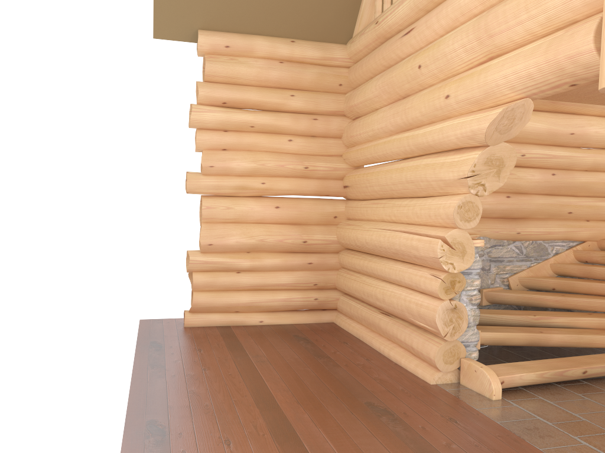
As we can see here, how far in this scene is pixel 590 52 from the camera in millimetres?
3539

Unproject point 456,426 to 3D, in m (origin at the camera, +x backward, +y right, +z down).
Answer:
(-4.37, 1.28, 1.67)

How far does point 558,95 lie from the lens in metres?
5.46

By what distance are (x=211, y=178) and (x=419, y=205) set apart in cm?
325

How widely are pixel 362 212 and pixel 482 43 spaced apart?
131 inches

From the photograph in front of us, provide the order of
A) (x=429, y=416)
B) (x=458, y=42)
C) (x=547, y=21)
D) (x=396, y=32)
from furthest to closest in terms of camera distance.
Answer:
(x=396, y=32) → (x=458, y=42) → (x=429, y=416) → (x=547, y=21)

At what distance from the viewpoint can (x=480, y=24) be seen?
4.73 metres

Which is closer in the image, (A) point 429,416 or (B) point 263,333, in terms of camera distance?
(A) point 429,416

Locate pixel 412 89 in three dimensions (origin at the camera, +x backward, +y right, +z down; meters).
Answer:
(-6.21, 1.31, -1.63)

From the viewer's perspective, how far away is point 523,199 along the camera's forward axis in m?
7.02

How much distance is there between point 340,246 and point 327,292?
30.5 inches

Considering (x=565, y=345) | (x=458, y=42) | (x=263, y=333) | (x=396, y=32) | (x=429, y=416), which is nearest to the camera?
(x=429, y=416)

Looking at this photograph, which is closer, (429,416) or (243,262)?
(429,416)

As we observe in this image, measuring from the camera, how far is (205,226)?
7.79m

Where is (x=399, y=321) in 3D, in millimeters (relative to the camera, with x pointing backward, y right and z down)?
(-6460, 1191, 1169)

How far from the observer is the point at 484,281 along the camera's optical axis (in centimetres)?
697

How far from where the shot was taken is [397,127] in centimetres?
643

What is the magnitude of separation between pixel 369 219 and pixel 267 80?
2.60m

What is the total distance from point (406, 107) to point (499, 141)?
1.57 metres

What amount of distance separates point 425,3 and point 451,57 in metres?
1.09

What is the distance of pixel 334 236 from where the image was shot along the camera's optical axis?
27.0 ft

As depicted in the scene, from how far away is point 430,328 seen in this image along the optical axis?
5547mm

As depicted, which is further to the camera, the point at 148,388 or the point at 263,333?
the point at 263,333
